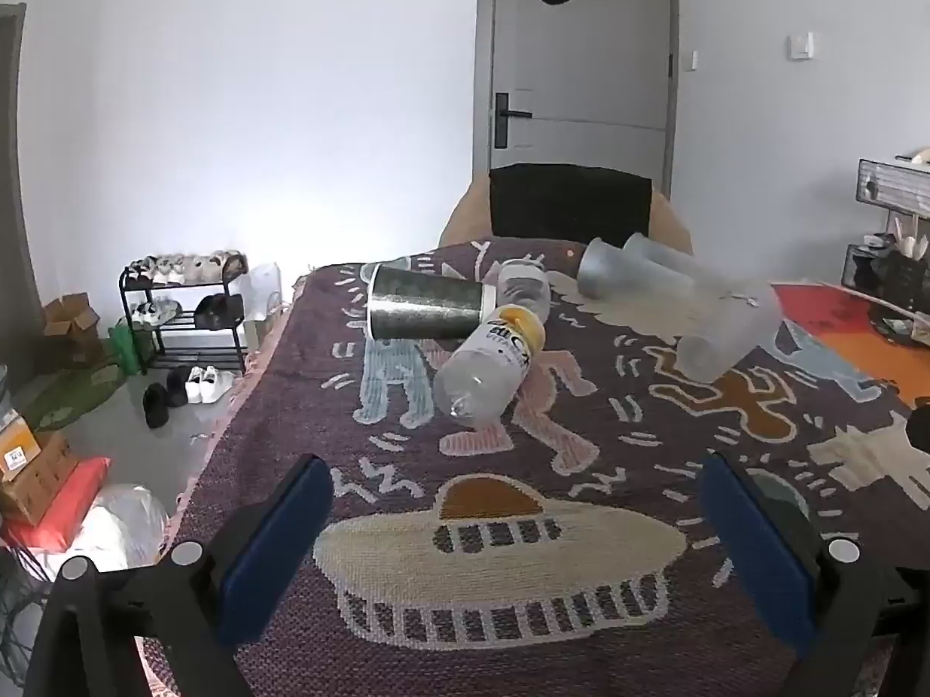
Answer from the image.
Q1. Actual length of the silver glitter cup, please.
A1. I make the silver glitter cup about 136 mm.

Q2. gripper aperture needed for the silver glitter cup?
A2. I'd estimate 68 mm.

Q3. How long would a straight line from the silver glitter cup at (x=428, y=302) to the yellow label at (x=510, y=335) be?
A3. The distance is about 125 mm.

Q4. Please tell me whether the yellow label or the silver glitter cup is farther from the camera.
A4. The silver glitter cup is farther.

